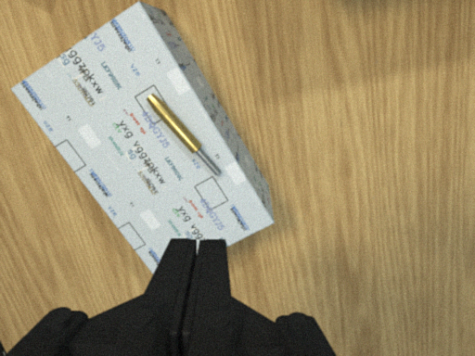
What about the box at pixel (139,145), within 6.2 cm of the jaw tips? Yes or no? no
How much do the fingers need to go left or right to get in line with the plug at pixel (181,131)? left by 1.9 cm
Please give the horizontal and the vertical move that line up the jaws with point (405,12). right by 11.5 cm, up by 6.9 cm
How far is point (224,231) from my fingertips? 11.6 cm
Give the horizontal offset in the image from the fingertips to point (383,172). right by 11.6 cm
